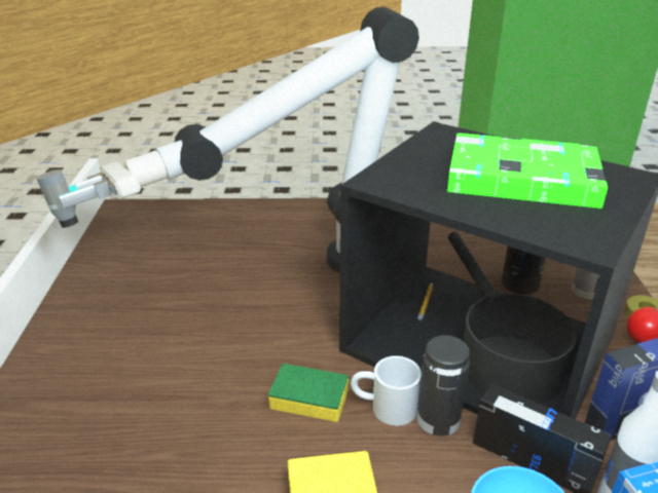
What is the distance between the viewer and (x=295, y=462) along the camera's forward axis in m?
0.87

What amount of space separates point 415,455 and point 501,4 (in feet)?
5.98

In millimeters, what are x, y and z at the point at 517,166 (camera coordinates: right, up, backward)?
(274, 116, -909)

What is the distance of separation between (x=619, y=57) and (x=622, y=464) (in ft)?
6.24

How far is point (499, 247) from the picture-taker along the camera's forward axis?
139.6cm

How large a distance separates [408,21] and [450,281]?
1.665ft

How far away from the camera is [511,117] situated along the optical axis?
2403mm

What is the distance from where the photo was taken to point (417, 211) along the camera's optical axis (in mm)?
873

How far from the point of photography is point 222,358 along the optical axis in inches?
43.11

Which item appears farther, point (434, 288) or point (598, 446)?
point (434, 288)

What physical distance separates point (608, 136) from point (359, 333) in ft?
5.83

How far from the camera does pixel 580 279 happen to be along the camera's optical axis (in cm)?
122.7

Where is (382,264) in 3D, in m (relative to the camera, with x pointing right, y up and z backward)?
(0.096, -0.032, -1.119)

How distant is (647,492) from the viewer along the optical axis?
68.0 centimetres

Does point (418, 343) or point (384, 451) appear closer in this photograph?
point (384, 451)

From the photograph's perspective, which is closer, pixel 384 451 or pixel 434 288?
pixel 384 451

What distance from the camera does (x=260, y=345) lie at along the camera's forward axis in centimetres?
112.4
